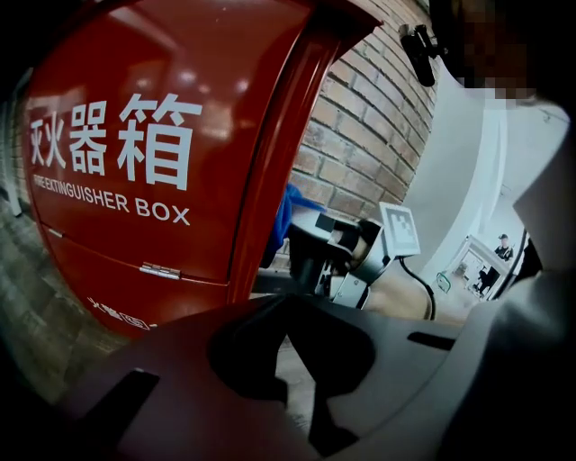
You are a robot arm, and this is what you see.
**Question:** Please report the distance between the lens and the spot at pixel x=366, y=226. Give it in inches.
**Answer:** 5.6 in

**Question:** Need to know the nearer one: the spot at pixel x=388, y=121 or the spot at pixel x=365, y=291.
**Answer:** The spot at pixel x=365, y=291

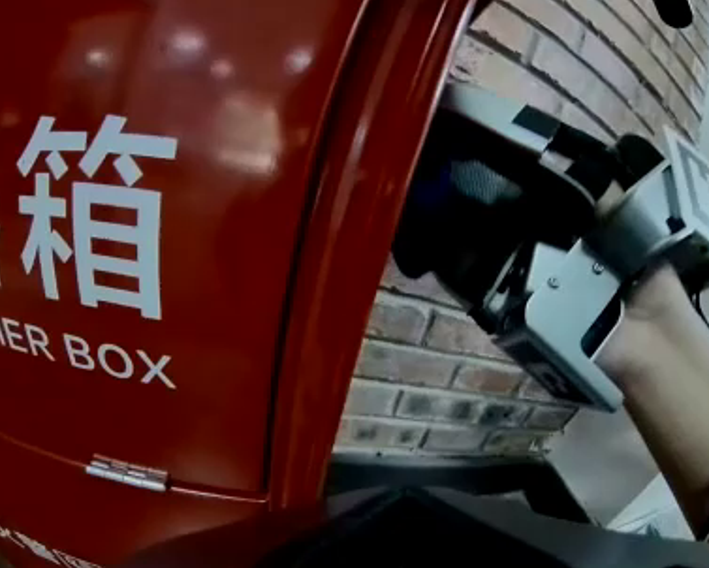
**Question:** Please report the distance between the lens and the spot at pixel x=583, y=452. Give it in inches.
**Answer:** 13.9 in

